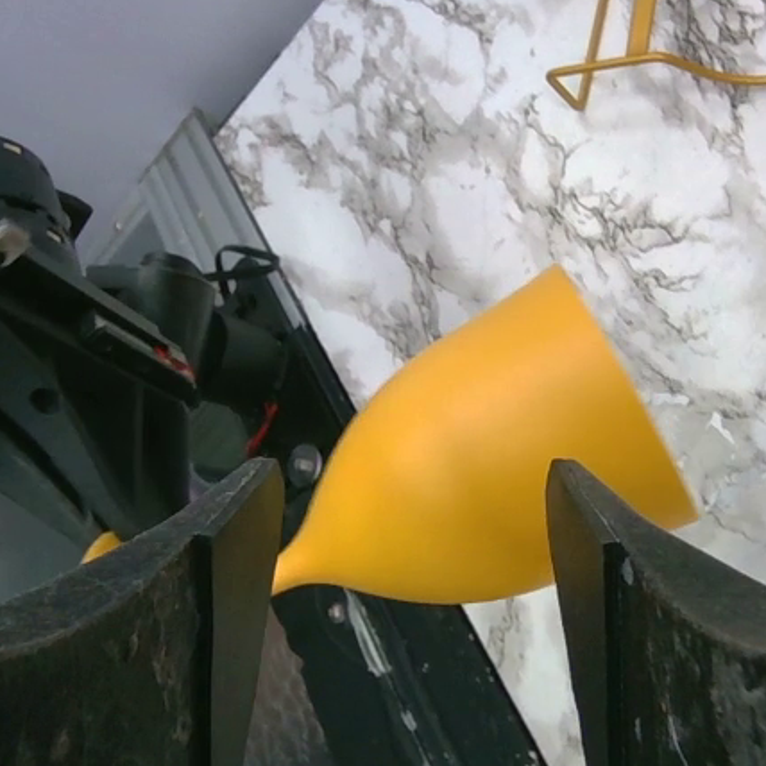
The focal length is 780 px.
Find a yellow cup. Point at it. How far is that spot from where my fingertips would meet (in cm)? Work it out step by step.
Where the fingertips would meet: at (417, 474), depth ≈ 14.9 cm
Yellow cup: at (510, 398), depth ≈ 19.6 cm
Forward = object depth - fingertip depth = 19.6 - 14.9 = 4.7 cm
Right of the fingertips ≈ 2.2 cm
Down from the fingertips ≈ -1.3 cm
Distance = √(forward² + right² + down²) = √(4.7² + 2.2² + (-1.3)²) = 5.3 cm
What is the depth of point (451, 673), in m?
0.44
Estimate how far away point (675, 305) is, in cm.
40.9
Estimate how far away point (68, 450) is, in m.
0.24
